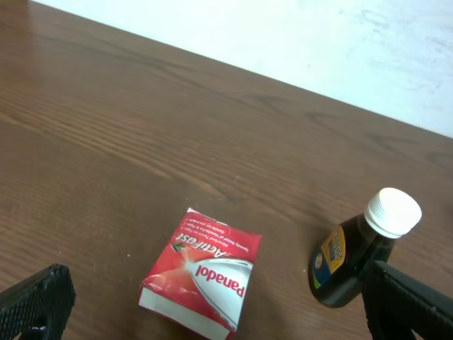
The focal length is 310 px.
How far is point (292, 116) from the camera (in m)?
0.500
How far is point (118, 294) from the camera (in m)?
0.233
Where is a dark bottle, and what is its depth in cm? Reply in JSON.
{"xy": [358, 245], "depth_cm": 22.3}
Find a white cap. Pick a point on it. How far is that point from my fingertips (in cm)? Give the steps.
Where the fingertips would meet: pixel (208, 279), depth ≈ 9.5 cm
White cap: pixel (394, 213), depth ≈ 20.3 cm
Forward = object depth - fingertip depth = 20.3 - 9.5 = 10.8 cm
Right of the fingertips ≈ 12.3 cm
Down from the fingertips ≈ -0.5 cm
Distance = √(forward² + right² + down²) = √(10.8² + 12.3² + (-0.5)²) = 16.4 cm
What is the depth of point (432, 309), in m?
0.065
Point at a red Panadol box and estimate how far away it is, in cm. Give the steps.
Location: (194, 286)
Opposite edges: (159, 258), (246, 291)
Apparent size = √((246 - 159)² + (291 - 258)²) = 93 px
Physical size ≈ 6.8 cm
Distance = focal length × physical size / apparent size = 310 × 6.8 / 93 = 22.7 cm
